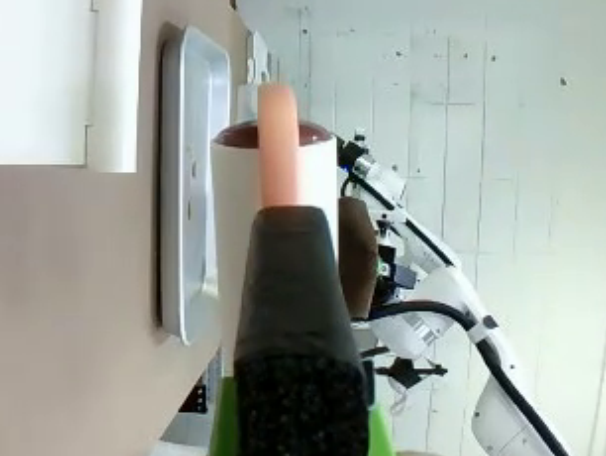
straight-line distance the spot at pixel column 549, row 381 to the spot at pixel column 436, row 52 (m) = 1.94
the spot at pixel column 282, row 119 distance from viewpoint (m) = 0.20
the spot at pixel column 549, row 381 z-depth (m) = 3.88
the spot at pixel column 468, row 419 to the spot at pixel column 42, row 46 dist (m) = 3.80
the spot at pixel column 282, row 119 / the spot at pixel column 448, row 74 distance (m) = 3.71
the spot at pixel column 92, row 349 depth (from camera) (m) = 0.56
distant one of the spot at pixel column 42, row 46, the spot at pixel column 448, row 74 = spot at pixel column 448, row 74
